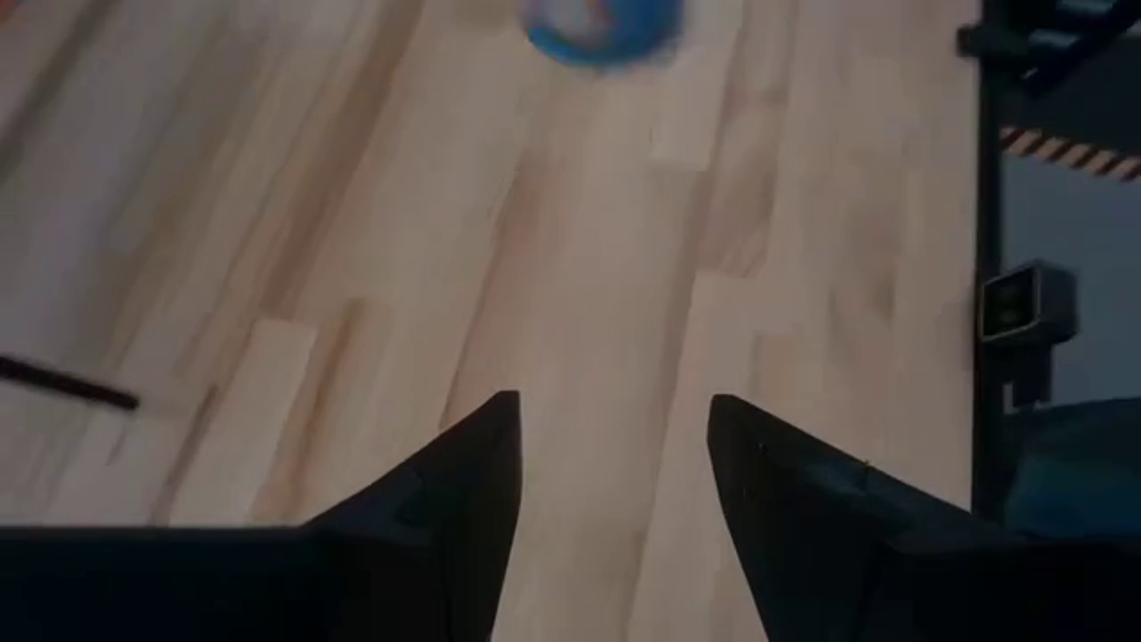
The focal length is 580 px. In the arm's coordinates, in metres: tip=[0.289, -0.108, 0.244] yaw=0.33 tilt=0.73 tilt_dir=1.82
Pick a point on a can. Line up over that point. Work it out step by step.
Can: pixel (589, 32)
Where the gripper would land: (560, 515)
Offset right in the image: about 0.018 m
Offset up in the image: about 0.369 m
Image right, in the arm's axes = (cos(yaw), sin(yaw)) = (cos(0.33), sin(0.33)) = (0.946, 0.324)
Image up, in the arm's axes = (-sin(yaw), cos(yaw)) = (-0.324, 0.946)
Move = offset right * image right + offset up * image up = 0.018 * (0.946, 0.324) + 0.369 * (-0.324, 0.946) = (-0.103, 0.355) m
New position = tip + move = (0.289, -0.108) + (-0.103, 0.355) = (0.186, 0.247) m
Length of the move = sqrt((-0.103)^2 + 0.355^2) = 0.370 m
Lined up to begin with (within 0.02 m)? 0.370 >= 0.02, so no
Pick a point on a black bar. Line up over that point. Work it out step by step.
Black bar: pixel (49, 380)
Where the gripper would land: (560, 515)
Offset right in the image: about -0.321 m
Offset up in the image: about 0.076 m
Image right, in the arm's axes = (cos(yaw), sin(yaw)) = (cos(0.33), sin(0.33)) = (0.946, 0.324)
Image up, in the arm's axes = (-sin(yaw), cos(yaw)) = (-0.324, 0.946)
Move = offset right * image right + offset up * image up = -0.321 * (0.946, 0.324) + 0.076 * (-0.324, 0.946) = (-0.328, -0.032) m
New position = tip + move = (0.289, -0.108) + (-0.328, -0.032) = (-0.039, -0.140) m
Length of the move = sqrt((-0.328)^2 + (-0.032)^2) = 0.330 m
Lined up to begin with (within 0.02 m)? 0.330 >= 0.02, so no
